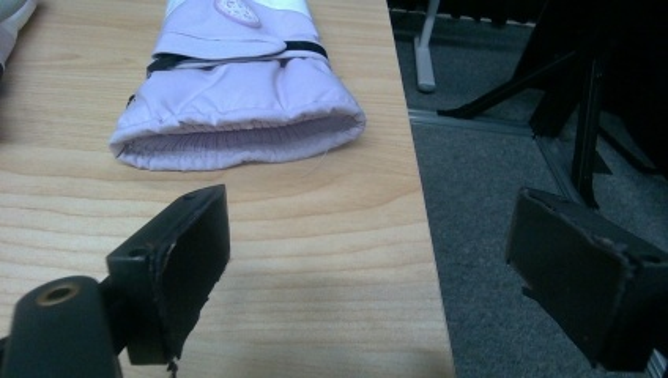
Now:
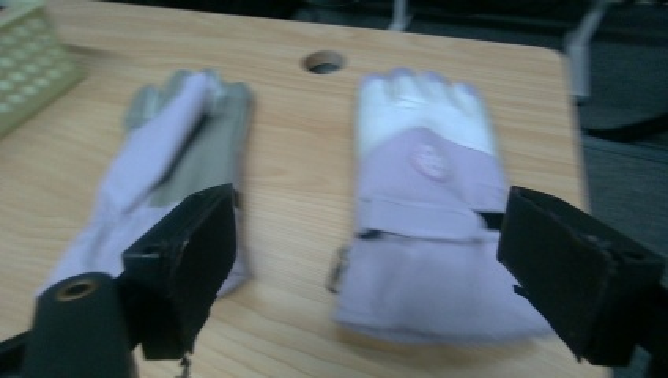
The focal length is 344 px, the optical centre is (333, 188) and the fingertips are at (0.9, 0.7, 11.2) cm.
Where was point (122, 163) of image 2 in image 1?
out of view
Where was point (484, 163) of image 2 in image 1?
[298, 18]
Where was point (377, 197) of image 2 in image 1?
[171, 31]
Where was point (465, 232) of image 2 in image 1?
[269, 52]
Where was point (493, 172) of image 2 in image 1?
[308, 25]
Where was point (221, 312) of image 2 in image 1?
out of view
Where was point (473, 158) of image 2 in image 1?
[287, 16]
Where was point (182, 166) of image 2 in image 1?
out of view
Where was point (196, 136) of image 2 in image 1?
out of view
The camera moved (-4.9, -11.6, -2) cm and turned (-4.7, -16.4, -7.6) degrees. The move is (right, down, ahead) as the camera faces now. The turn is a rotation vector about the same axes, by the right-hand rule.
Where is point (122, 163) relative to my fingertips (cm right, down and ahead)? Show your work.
In image 1: out of view, so can't triangulate
Estimated depth ≈ 25.4 cm
Right of the camera ≈ -15.8 cm
Down from the camera ≈ -1.9 cm
From the fingertips = (right, down, depth) - fingertips = (-15.8, -1.9, 25.4) - (0.9, 0.7, 11.2) = (-16.7, -2.6, 14.2) cm
Would closing now pinch that exact spot? no
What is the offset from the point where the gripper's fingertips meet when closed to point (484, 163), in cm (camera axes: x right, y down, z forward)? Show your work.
In image 1: (298, 18)
Lens distortion: small
Corrected for the turn = (298, 18) rotated by (4.7, 16.4, 7.6) degrees = (424, -20)
Disparity in y = -20 - 163 = -183 px
Pixels from centre = -20 - 188 = -208 px
Depth = (focal length * move down - pixels from centre * move ahead) / disparity = (344 * (-11.6) - (-208) * (-2)) / (-183) = (-3990.4 - 416) / (-183) = -4406.4 / (-183) = 24.1 cm
Right of the camera = (x - centre x) * depth / focal length = (484 - 333) * 24.1 / 344 = 10.6 cm
Down from the camera = (y - centre y) * depth / focal length = (163 - 188) * 24.1 / 344 = -1.8 cm
From the fingertips = (right, down, depth) - fingertips = (10.6, -1.8, 24.1) - (0.9, 0.7, 11.2) = (9.7, -2.5, 12.9) cm
Would closing now pinch that exact spot? no
